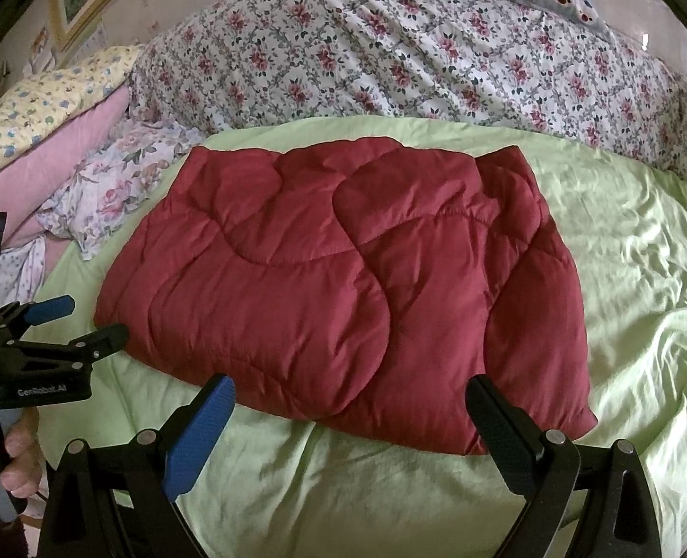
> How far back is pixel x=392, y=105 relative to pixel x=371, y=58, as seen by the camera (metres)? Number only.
0.076
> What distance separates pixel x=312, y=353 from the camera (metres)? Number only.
0.168
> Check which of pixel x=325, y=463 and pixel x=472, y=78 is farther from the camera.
pixel x=472, y=78
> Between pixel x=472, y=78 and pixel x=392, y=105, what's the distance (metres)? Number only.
0.174
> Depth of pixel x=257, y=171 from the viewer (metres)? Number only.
0.316
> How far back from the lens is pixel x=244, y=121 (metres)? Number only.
0.591
